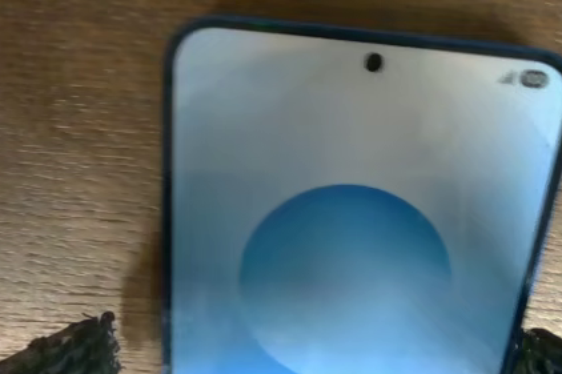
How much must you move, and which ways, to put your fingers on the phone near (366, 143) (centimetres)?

0.9 cm right, then 4.5 cm up, then 0.7 cm forward.

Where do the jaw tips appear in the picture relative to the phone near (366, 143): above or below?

Below.

